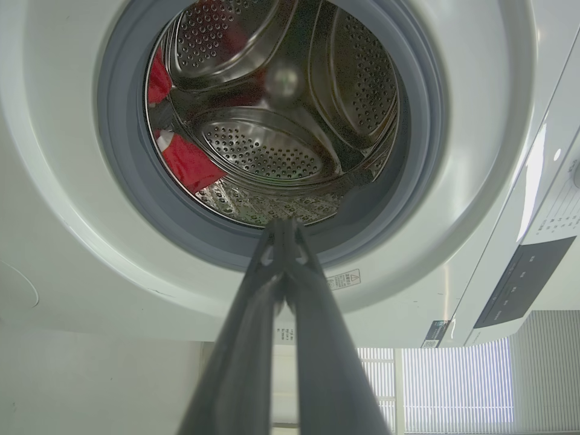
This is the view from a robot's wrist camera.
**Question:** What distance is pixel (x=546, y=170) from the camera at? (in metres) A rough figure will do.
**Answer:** 0.29 metres

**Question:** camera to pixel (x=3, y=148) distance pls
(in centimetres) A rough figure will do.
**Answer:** 30 centimetres

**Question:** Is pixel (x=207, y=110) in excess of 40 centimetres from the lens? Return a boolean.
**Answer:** true

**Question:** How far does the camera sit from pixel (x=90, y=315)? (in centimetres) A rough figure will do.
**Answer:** 44 centimetres

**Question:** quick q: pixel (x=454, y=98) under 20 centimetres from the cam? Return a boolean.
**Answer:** false

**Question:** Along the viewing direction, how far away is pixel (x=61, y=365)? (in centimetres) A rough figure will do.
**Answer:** 64 centimetres

